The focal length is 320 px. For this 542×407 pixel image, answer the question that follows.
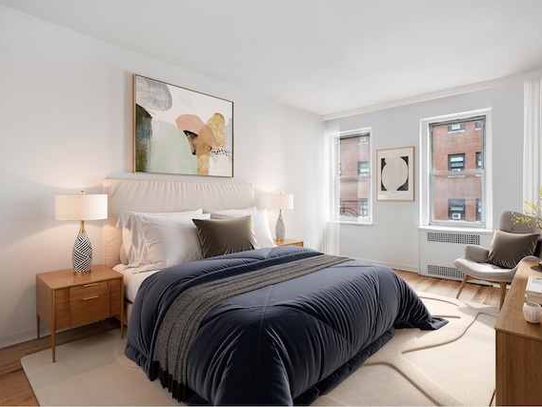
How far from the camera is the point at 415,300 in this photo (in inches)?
109

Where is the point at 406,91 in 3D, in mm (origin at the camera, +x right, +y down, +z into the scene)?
(1837, -1526, 4366)

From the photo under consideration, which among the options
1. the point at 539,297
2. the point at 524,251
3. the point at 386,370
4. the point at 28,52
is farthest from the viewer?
the point at 524,251

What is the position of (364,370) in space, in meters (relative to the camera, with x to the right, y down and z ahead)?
(0.62, 1.10, 2.12)

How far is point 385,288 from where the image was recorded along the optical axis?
2490mm

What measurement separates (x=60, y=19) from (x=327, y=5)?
216cm

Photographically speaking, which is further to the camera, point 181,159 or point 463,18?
point 181,159

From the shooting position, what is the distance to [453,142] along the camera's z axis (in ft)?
14.9

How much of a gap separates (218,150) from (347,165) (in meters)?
2.58

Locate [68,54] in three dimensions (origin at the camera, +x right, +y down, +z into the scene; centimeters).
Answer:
(-176, -129, 281)

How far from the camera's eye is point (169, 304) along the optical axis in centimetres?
199

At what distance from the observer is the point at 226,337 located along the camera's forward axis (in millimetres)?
1569

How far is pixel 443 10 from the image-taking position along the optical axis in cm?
249

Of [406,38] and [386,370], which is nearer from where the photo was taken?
[386,370]

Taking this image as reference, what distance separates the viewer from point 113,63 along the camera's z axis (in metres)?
3.08

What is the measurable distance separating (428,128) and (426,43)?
193 cm

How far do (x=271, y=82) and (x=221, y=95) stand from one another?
655 millimetres

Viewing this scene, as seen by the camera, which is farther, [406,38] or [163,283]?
[406,38]

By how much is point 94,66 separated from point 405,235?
175 inches

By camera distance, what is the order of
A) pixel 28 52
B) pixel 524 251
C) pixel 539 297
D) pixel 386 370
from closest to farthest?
pixel 539 297, pixel 386 370, pixel 28 52, pixel 524 251

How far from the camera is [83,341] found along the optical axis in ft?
8.50

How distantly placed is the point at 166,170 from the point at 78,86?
107 centimetres

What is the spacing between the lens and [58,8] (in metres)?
2.49
